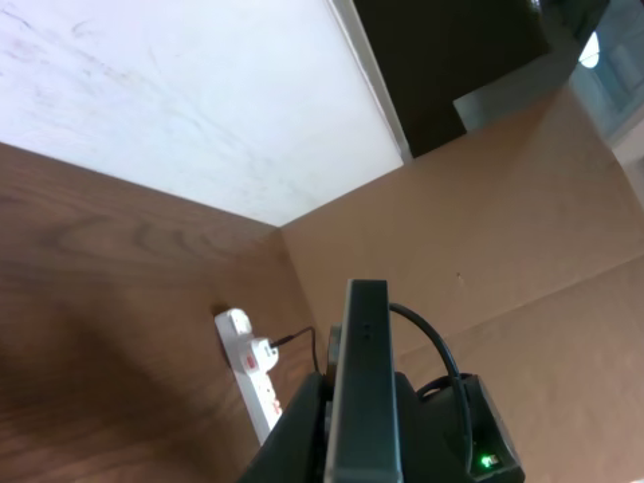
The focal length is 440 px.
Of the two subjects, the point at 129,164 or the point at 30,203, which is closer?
the point at 30,203

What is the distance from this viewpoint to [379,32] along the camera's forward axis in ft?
2.11

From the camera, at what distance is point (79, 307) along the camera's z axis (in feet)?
1.52

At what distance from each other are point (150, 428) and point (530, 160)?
87.5cm

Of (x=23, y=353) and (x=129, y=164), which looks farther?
(x=129, y=164)

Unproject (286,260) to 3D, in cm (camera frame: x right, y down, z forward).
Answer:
(-8.5, 4.8, 109.3)

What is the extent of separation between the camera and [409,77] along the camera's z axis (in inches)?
31.82

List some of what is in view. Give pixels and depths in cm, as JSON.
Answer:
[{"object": "phone", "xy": [365, 350], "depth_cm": 8.6}]

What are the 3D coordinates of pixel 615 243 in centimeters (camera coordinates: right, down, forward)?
(60.7, 0.4, 84.9)

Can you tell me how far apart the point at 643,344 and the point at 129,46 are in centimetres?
98.5

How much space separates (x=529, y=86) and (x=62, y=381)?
3.325 feet

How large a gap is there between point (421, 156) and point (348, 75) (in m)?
0.48

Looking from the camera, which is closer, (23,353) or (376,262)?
(23,353)

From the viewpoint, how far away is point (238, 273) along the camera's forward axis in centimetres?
82.1

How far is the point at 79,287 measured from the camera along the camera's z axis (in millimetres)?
476

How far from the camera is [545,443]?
0.85 m

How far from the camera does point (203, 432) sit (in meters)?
0.55

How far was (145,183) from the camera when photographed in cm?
65.9
